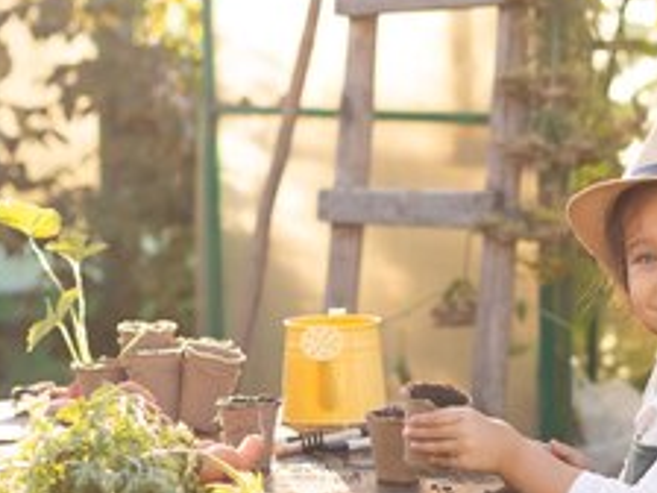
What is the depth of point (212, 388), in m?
3.430
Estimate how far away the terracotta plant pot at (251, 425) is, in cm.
325.2
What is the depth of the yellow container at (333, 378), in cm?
344.1
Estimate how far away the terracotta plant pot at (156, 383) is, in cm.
338.5
